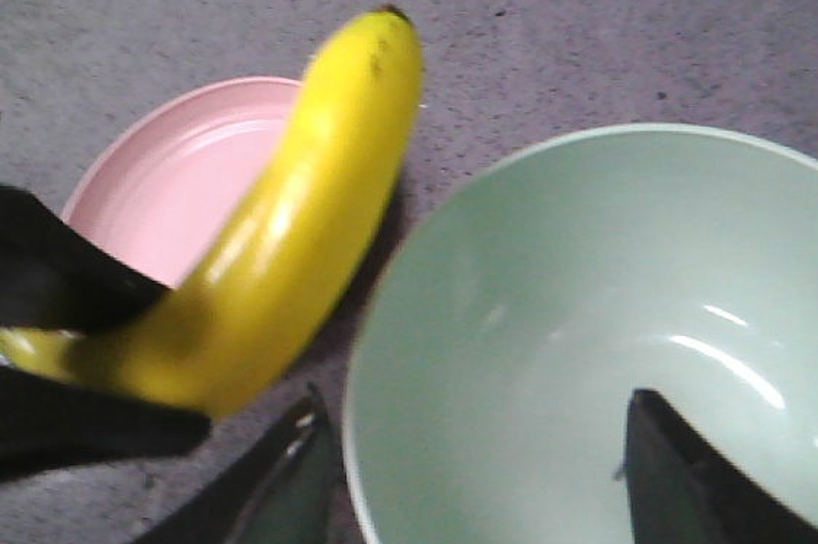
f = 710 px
Along the line the hand is pointing, how far ahead of the fingertips does the banana lie? [cm] Spell it out. -> Nine centimetres
Is the pink plate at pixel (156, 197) at a distance of less than 80 centimetres from the tips of the gripper fingers? Reply YES or NO. -> YES
What side-to-side motion aligns the claw with the green bowl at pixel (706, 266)? [cm] Spell it out. -> Right: ten centimetres
